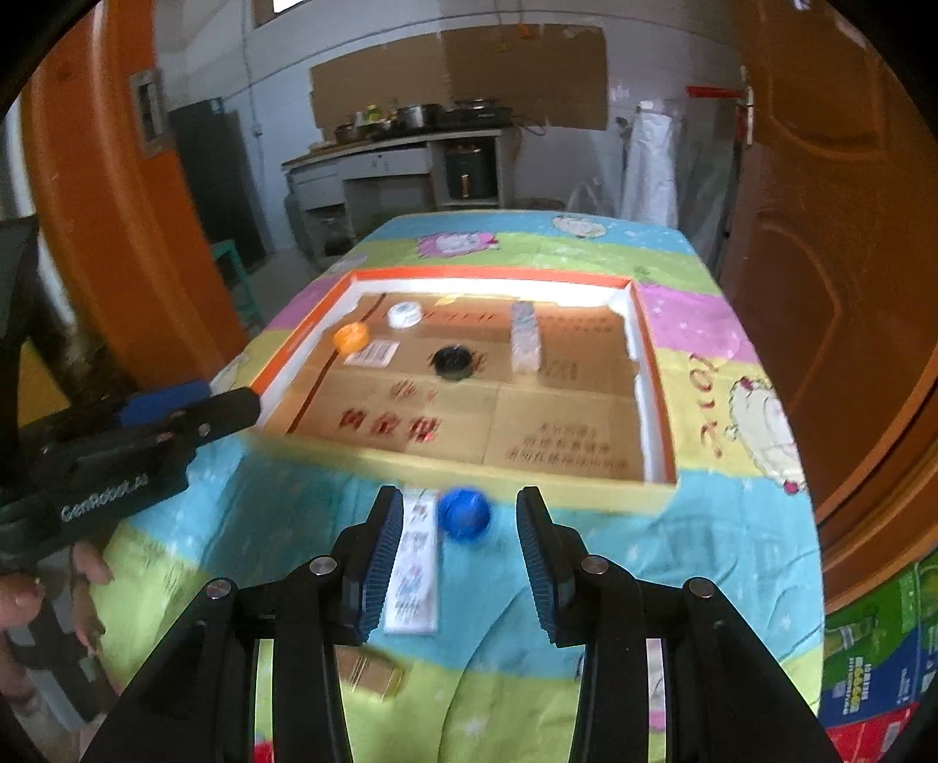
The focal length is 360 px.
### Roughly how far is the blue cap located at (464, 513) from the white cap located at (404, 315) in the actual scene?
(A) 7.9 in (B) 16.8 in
A

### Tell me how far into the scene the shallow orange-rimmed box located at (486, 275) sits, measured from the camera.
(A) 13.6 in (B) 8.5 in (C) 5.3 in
A

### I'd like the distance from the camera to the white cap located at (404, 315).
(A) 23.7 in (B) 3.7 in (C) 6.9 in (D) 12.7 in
D

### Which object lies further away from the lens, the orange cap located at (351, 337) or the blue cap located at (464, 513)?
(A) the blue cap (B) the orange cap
B

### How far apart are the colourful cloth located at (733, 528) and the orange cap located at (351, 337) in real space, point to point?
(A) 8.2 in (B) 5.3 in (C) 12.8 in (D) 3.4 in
C

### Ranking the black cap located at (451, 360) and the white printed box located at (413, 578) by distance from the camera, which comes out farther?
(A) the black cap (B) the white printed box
A

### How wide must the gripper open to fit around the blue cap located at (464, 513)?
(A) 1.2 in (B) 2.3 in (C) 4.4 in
A

